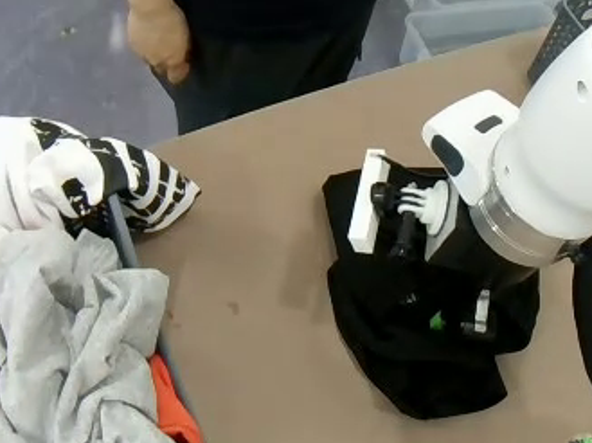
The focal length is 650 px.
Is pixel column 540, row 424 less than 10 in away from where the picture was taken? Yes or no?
No.
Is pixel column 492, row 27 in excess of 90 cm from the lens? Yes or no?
Yes.
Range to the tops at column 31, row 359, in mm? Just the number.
368
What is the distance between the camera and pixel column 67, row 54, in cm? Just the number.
176.4
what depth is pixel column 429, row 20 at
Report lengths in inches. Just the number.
71.1
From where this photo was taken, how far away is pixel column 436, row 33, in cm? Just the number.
182.8
